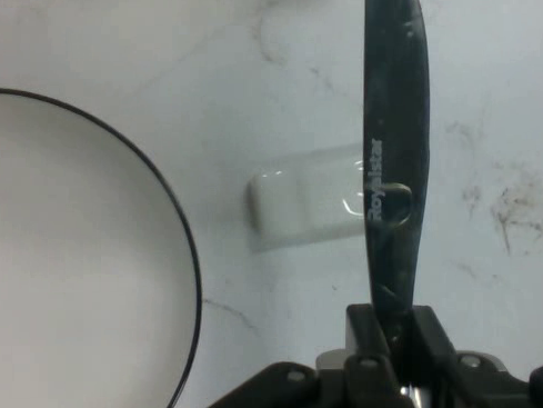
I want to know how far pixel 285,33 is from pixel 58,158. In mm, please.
approximately 121 millimetres
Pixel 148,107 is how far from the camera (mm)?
approximately 317 millimetres
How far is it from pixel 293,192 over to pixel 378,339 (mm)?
approximately 152 millimetres
